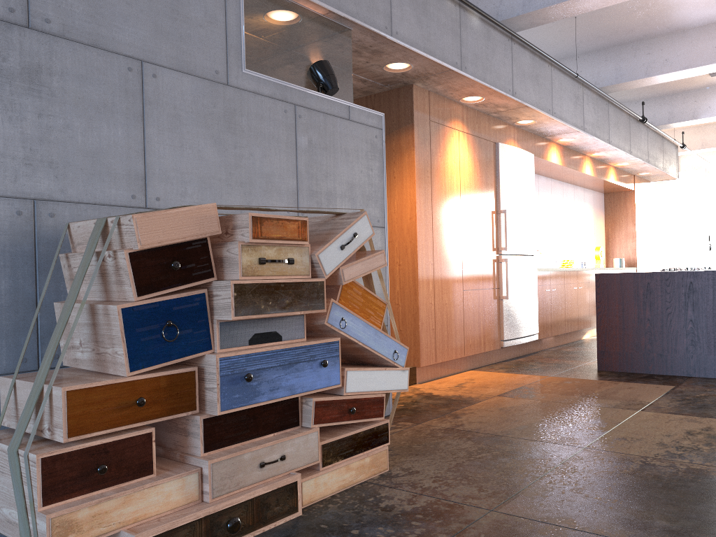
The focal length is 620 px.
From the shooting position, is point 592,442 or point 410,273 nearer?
point 592,442

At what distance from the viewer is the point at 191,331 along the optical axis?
231 cm

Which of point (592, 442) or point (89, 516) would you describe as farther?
point (592, 442)

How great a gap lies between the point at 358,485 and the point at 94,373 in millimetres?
1309

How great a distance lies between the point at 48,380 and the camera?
6.84ft

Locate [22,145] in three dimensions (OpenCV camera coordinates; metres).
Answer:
(-1.46, -0.55, 2.49)

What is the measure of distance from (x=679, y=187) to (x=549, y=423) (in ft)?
45.5

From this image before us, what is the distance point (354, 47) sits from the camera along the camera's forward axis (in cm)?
467

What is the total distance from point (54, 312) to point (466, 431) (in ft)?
7.93

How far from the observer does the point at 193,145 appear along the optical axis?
3132mm

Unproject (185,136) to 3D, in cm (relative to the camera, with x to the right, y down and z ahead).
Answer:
(-99, -73, 310)

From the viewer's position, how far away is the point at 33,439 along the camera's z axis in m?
2.06

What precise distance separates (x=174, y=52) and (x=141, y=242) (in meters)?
1.38

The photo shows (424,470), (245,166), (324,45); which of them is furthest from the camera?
(324,45)

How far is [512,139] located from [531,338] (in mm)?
2357

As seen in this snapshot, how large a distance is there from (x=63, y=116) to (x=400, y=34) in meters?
2.71

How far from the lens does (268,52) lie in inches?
145

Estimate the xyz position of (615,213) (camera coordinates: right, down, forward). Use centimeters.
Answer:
(425, -126, 1138)

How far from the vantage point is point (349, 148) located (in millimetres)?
4102

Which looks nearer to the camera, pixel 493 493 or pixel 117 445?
pixel 117 445

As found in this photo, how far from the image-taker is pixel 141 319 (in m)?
2.15

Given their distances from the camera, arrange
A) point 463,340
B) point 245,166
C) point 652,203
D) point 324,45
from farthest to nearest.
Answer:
point 652,203 → point 463,340 → point 324,45 → point 245,166

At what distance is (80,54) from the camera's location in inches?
106
